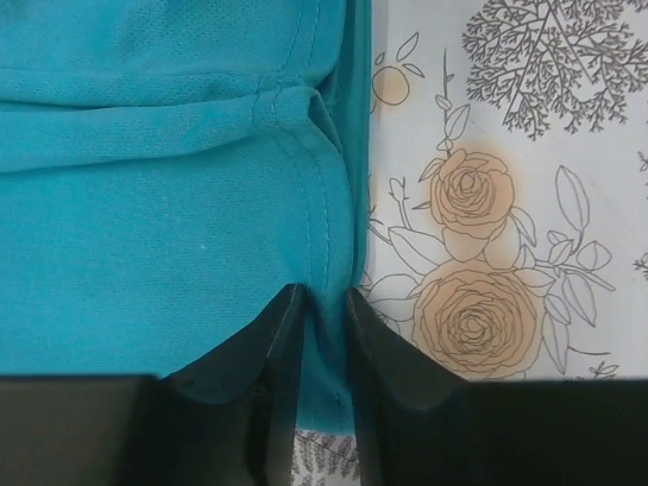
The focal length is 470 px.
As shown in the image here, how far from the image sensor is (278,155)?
5.81 inches

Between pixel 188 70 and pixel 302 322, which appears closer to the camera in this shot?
pixel 302 322

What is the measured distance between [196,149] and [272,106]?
0.095 feet

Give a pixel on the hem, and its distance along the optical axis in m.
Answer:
(324,342), 0.149 m

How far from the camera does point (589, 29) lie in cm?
13.9

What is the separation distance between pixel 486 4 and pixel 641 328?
111 mm

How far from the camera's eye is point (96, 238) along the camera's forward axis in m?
0.157

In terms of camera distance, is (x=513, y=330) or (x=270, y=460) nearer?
(x=270, y=460)

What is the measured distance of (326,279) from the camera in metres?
0.146

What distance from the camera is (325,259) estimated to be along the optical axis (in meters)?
0.146

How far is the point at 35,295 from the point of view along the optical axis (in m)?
0.162

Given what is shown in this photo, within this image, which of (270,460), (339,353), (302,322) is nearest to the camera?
(270,460)

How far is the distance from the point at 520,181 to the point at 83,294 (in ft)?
0.489

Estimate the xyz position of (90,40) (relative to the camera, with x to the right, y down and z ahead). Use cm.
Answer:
(-7.8, -6.8, 15.4)

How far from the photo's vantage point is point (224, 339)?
155mm

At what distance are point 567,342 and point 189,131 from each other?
5.30 inches

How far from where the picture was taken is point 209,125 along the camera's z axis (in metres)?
0.142

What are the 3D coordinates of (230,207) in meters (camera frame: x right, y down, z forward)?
(-0.031, -0.012, 0.152)
